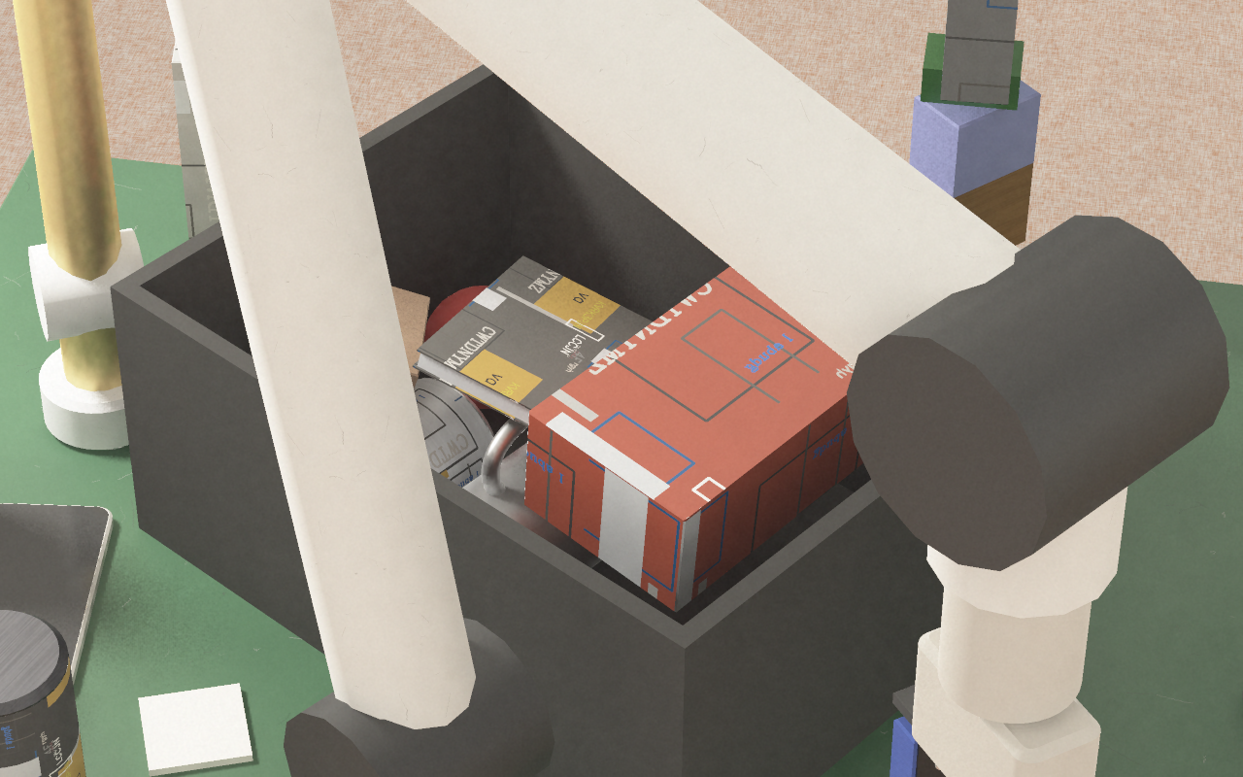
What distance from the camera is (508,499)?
172.5cm

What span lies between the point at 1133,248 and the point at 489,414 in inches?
35.00

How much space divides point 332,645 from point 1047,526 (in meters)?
0.50

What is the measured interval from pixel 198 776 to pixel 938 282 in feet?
2.46

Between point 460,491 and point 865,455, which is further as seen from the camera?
point 460,491

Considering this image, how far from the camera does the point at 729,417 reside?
1628 millimetres

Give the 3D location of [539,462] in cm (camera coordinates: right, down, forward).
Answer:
(-4.1, 3.7, 163.8)

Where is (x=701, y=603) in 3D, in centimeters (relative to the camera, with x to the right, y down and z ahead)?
(4.3, 11.6, 177.4)

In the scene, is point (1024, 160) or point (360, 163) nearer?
point (360, 163)

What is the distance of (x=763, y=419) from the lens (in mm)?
1628

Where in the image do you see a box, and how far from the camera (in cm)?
[693,440], 161.5 cm

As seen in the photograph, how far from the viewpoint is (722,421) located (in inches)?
63.99

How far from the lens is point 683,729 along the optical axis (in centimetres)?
154.3

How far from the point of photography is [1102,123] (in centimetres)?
374.0

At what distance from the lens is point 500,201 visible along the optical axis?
1.93 metres

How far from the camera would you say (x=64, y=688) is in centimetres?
158.8

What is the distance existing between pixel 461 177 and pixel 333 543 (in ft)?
1.73

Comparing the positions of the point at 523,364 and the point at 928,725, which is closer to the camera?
the point at 928,725
